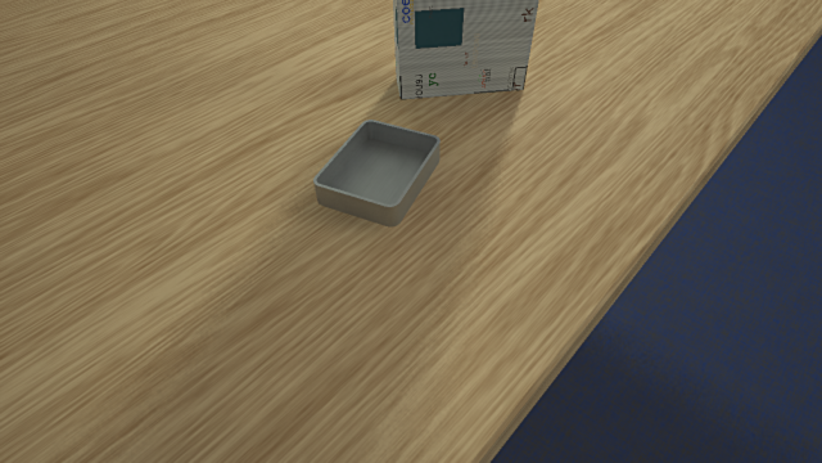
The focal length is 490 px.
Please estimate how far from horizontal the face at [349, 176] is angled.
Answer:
0 degrees.
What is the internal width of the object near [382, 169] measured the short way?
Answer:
4.8 cm.
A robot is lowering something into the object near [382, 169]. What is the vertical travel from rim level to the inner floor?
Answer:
1.3 cm.
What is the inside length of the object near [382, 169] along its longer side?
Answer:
6.3 cm.
